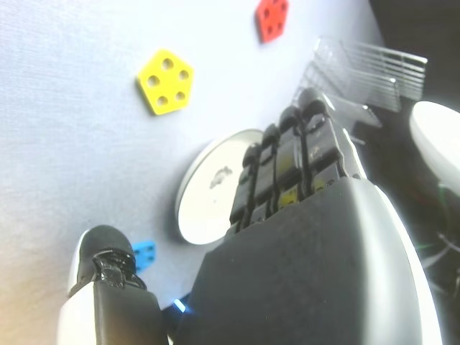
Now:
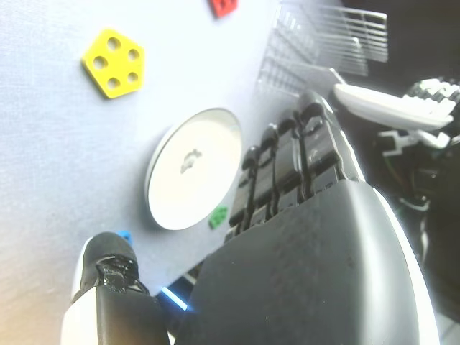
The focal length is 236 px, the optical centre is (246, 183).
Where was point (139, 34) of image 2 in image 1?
[190, 56]
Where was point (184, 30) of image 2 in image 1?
[231, 54]
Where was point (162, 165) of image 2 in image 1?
[194, 181]
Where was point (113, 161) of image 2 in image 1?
[150, 173]
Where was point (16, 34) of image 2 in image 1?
[82, 50]
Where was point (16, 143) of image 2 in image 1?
[67, 151]
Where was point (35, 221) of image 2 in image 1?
[72, 226]
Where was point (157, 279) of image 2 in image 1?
[171, 291]
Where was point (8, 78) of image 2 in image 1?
[69, 91]
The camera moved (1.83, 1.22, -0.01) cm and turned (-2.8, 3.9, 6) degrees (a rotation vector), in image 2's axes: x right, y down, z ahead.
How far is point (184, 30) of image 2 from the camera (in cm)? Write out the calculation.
In image 1: (231, 54)
Lens distortion: small
With the camera's turn undone = (231, 54) rotated by (2.8, -3.9, -6) degrees = (200, 41)
Disparity in x = 200 - 184 = 16 px
Pixels from centre = 200 - 246 = -46 px
Depth = (focal length * move right - pixels from centre * move ahead) / disparity = (236 * 1.83 - (-46) * (-0.01)) / 16 = (431.88 - 0.46) / 16 = 431.42 / 16 = 27.0 cm
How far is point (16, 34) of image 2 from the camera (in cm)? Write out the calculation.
In image 1: (82, 50)
Lens distortion: too large to triangulate
Depth ≈ 16.0 cm
